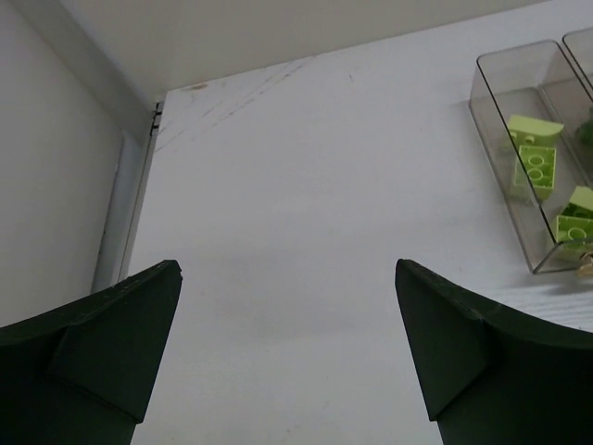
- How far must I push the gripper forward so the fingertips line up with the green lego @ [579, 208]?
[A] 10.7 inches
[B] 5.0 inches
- B
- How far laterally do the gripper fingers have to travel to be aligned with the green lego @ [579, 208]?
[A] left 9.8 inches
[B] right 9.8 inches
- B
